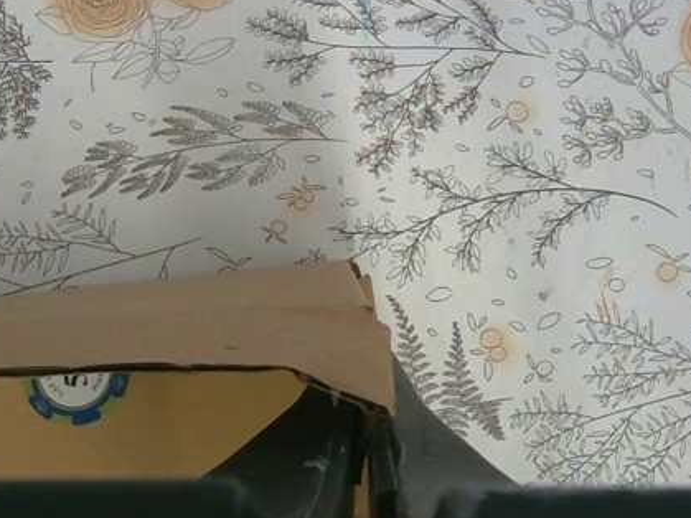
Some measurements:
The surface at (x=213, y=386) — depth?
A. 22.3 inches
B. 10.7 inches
B
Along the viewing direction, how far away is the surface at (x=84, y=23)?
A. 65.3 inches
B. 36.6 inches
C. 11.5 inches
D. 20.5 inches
C
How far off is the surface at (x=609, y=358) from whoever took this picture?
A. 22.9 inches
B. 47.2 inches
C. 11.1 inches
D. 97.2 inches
C
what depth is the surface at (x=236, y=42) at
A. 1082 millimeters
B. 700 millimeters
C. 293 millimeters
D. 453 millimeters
C
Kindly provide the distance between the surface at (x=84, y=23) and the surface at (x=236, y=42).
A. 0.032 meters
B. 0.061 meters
B
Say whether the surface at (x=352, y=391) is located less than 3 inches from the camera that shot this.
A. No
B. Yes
A
